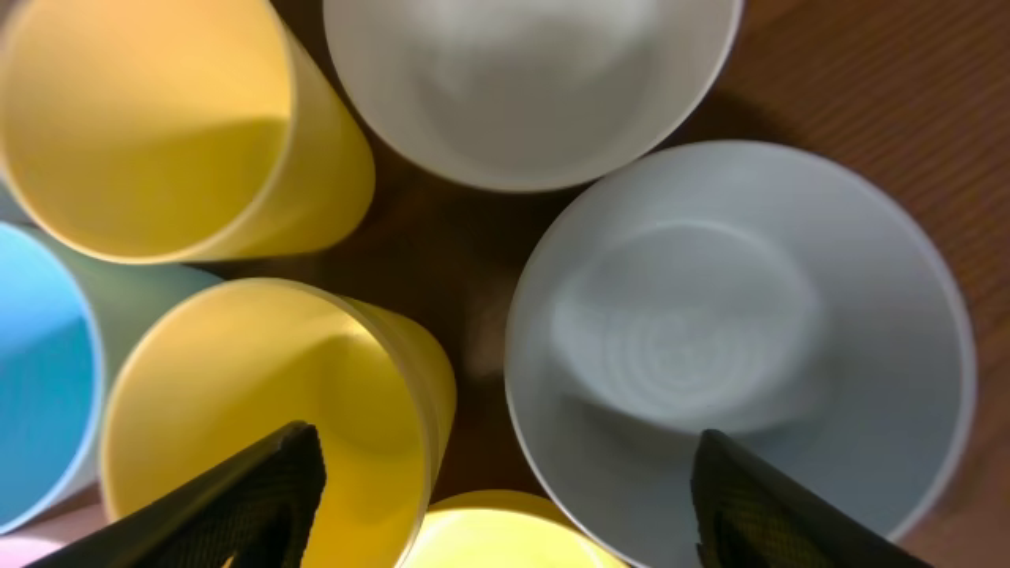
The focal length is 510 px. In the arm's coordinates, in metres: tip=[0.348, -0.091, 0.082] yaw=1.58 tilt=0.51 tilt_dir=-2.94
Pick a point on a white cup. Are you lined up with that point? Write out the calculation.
White cup: pixel (521, 92)
Spot straight below the gripper: (516, 422)
Error right in the image ≈ -0.002 m
Error up in the image ≈ 0.110 m
Image right, in the arm's axes = (cos(yaw), sin(yaw)) = (cos(1.58), sin(1.58)) = (-0.009, 1.000)
Image up, in the arm's axes = (-sin(yaw), cos(yaw)) = (-1.000, -0.009)
Move = error right × image right + error up × image up = -0.002 × (-0.009, 1.000) + 0.110 × (-1.000, -0.009) = (-0.110, -0.003) m
Goal = tip + move = (0.348, -0.091) + (-0.110, -0.003) = (0.238, -0.094) m
Distance to move = √((-0.110)² + (-0.003)²) = 0.110 m
Lined up (within 0.02 m)? 0.110 ≥ 0.02, so no
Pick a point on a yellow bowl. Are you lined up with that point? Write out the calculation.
Yellow bowl: pixel (272, 354)
Spot straight below the gripper: (516, 422)
Error right in the image ≈ -0.077 m
Error up in the image ≈ 0.016 m
Image right, in the arm's axes = (cos(yaw), sin(yaw)) = (cos(1.58), sin(1.58)) = (-0.009, 1.000)
Image up, in the arm's axes = (-sin(yaw), cos(yaw)) = (-1.000, -0.009)
Move = error right × image right + error up × image up = -0.077 × (-0.009, 1.000) + 0.016 × (-1.000, -0.009) = (-0.015, -0.077) m
Goal = tip + move = (0.348, -0.091) + (-0.015, -0.077) = (0.333, -0.168) m
Distance to move = √((-0.015)² + (-0.077)²) = 0.078 m
Lined up (within 0.02 m)? 0.078 ≥ 0.02, so no
